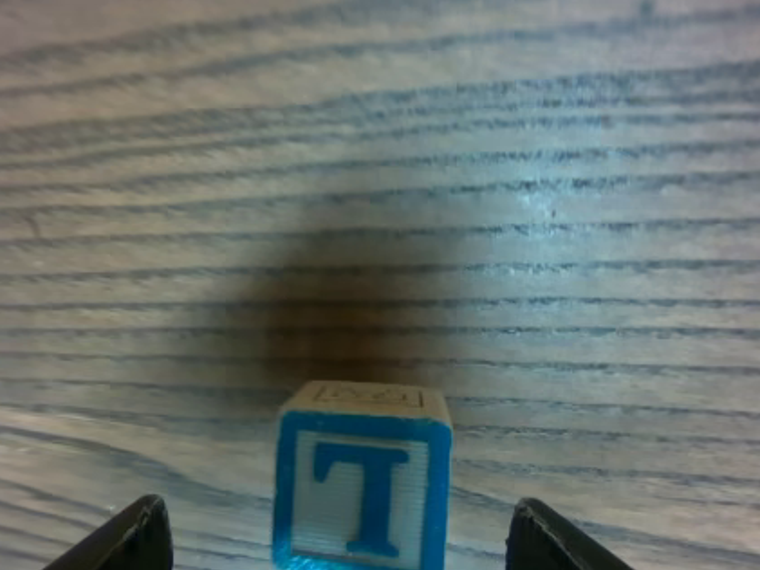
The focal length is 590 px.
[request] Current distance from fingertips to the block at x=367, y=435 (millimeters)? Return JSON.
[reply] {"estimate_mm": 16}
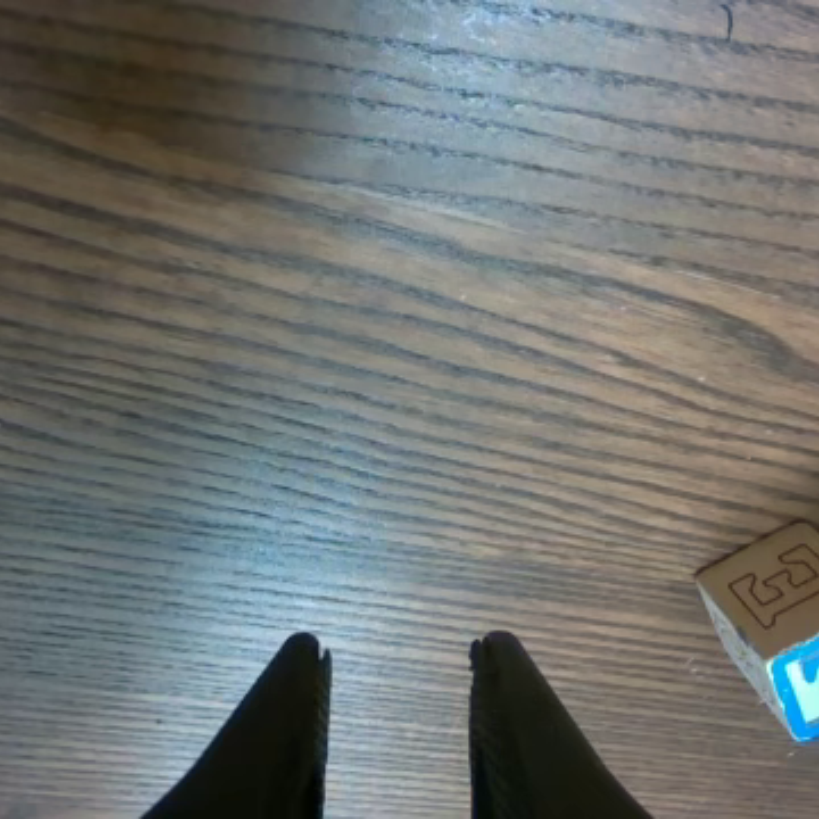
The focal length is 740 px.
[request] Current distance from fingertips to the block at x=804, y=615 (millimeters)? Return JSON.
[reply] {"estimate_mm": 109}
